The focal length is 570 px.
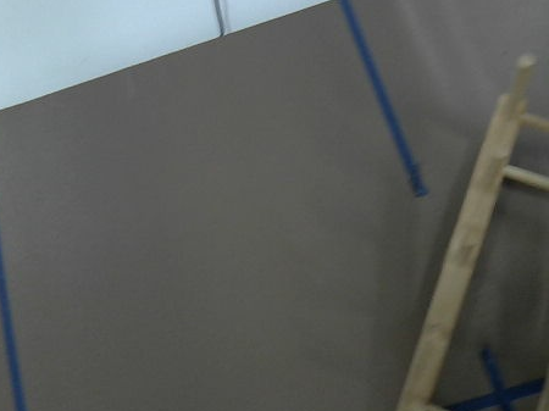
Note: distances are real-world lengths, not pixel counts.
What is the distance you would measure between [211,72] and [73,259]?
22.1 cm

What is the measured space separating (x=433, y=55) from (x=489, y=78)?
2.20 inches

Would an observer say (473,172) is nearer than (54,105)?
Yes

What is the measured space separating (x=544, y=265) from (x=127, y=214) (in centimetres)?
37.5

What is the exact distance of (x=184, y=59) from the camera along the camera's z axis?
0.57m

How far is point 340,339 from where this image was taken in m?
0.48

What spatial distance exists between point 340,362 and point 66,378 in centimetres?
25.0

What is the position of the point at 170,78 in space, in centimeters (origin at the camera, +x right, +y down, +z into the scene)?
(-10.3, -12.6, 57.0)

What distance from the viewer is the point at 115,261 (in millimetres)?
538

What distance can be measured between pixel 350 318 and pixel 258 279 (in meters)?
0.09

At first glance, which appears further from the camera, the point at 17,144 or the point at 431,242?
the point at 17,144

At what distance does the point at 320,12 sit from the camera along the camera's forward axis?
55.3cm

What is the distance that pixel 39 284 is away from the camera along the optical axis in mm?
547

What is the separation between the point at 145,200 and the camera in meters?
0.54

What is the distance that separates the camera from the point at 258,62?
0.55 meters

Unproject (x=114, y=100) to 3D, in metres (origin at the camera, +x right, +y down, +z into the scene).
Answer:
(-0.160, -0.105, 0.577)

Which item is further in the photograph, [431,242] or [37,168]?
[37,168]

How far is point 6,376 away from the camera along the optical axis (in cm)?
53.9

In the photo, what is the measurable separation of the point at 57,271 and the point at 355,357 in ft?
0.94

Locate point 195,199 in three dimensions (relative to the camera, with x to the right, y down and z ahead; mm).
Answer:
(-73, -6, 536)

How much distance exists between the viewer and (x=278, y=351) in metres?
0.49
